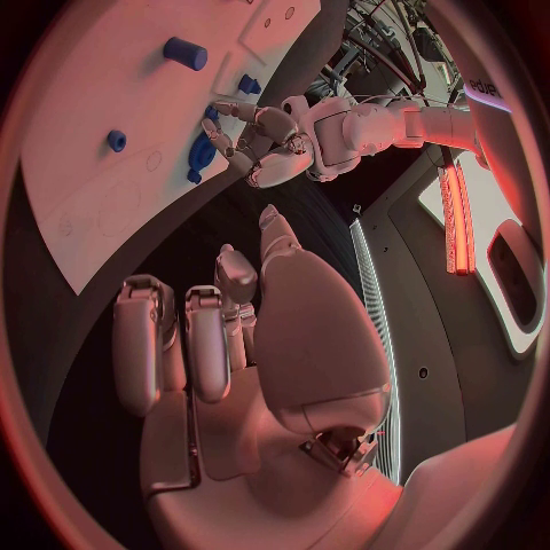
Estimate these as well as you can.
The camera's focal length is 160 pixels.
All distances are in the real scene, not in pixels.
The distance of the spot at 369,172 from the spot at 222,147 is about 281 cm.
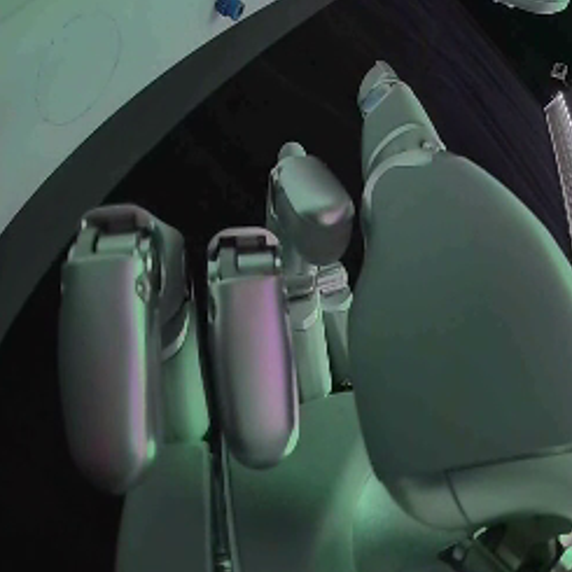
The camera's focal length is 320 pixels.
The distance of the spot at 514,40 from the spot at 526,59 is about 17 cm.
